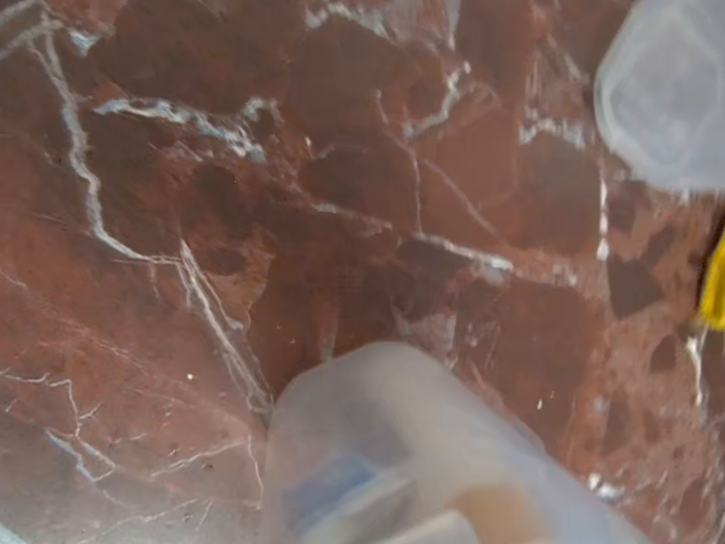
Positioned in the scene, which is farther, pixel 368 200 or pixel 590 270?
pixel 590 270

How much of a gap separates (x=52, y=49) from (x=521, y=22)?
165mm

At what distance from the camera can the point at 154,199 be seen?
0.175 metres

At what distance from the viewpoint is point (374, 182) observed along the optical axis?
206 mm

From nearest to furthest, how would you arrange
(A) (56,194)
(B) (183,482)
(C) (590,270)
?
(A) (56,194), (B) (183,482), (C) (590,270)

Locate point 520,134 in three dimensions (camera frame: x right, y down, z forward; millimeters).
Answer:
(56, -48, 228)

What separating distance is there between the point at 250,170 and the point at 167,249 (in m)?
0.037

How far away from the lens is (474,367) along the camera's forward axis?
228 mm

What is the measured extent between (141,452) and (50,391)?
0.036 m

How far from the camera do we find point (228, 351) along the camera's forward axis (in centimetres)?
18.9

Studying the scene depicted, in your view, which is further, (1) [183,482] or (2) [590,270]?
(2) [590,270]

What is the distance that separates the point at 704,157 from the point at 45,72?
0.216 m

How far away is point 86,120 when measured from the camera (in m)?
0.164

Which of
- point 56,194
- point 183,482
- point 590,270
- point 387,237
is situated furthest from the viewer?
point 590,270

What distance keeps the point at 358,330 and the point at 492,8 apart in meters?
0.119

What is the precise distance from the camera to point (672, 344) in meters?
0.266

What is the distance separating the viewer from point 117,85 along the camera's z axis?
16.7cm

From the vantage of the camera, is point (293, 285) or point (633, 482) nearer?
point (293, 285)

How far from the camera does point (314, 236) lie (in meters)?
0.198

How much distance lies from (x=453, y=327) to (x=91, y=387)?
132 millimetres

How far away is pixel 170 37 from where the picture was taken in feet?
0.567

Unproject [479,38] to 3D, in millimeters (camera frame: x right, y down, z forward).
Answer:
(39, -78, 218)

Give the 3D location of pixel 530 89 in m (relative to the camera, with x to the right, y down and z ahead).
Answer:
(0.059, -0.063, 0.228)
